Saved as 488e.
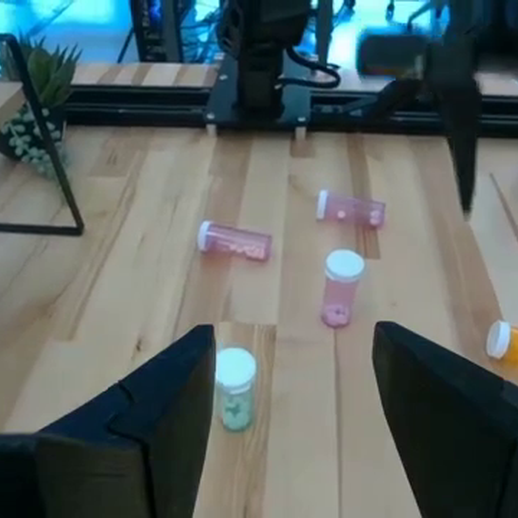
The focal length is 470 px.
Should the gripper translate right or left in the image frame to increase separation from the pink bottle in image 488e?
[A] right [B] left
[B] left
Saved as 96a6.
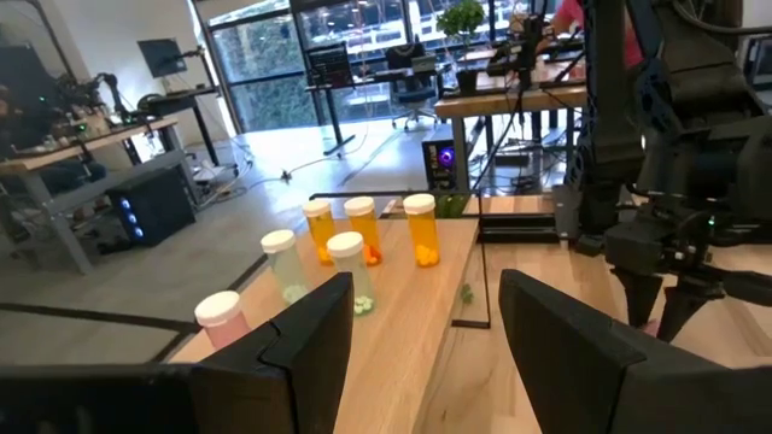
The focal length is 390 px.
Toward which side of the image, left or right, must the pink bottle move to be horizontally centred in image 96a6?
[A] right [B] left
[A] right
